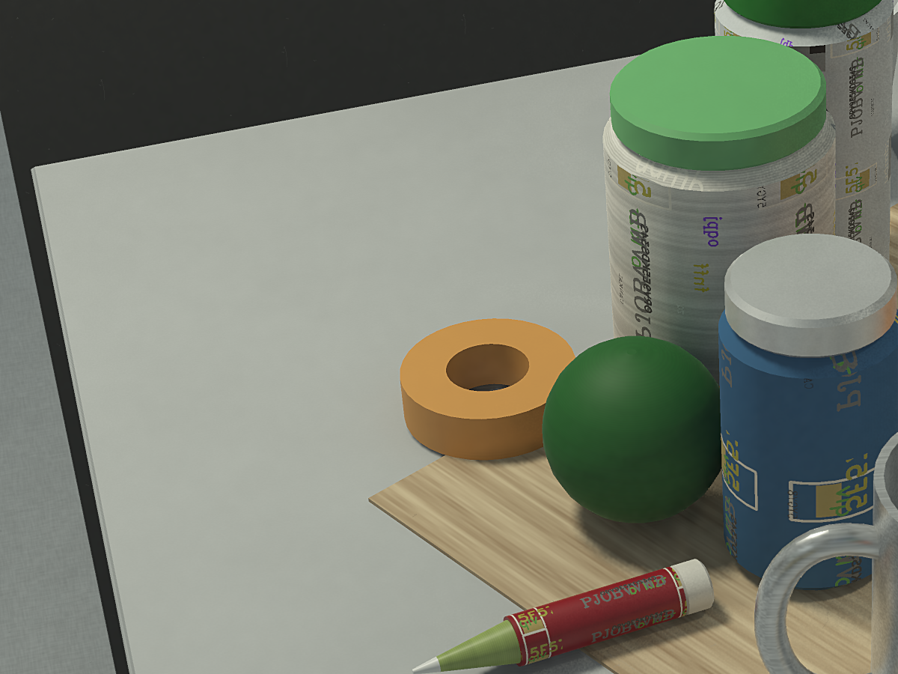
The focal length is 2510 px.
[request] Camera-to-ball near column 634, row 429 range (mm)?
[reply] 862
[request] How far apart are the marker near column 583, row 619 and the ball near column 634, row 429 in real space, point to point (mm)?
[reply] 69
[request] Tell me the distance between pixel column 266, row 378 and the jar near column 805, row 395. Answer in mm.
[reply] 268
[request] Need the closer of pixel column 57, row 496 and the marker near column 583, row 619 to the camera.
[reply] marker near column 583, row 619
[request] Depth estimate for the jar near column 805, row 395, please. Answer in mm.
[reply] 813
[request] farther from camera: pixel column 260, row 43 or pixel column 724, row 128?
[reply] pixel column 260, row 43
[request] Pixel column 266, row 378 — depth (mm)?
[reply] 1004
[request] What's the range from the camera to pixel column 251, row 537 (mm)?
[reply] 919
